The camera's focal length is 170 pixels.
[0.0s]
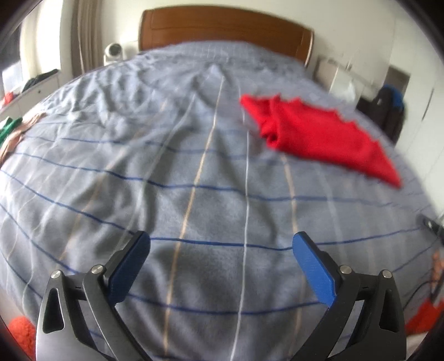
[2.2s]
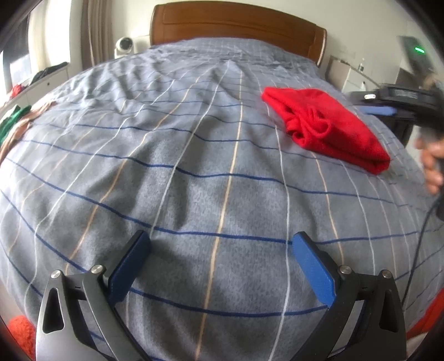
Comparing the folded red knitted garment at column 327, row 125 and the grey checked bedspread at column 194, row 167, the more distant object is the folded red knitted garment.
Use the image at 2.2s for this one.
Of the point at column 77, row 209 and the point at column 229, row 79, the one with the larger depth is the point at column 229, row 79.
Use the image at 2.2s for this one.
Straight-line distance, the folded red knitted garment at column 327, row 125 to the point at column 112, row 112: 285 mm.
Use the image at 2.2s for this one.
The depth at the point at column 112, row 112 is 191 mm.
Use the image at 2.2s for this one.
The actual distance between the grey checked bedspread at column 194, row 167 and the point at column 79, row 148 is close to 138 mm.
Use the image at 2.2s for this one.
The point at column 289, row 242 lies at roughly 103 mm from the camera.
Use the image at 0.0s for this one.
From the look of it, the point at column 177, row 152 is 176 mm from the camera.
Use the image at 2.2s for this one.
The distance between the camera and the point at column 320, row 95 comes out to 302 mm.
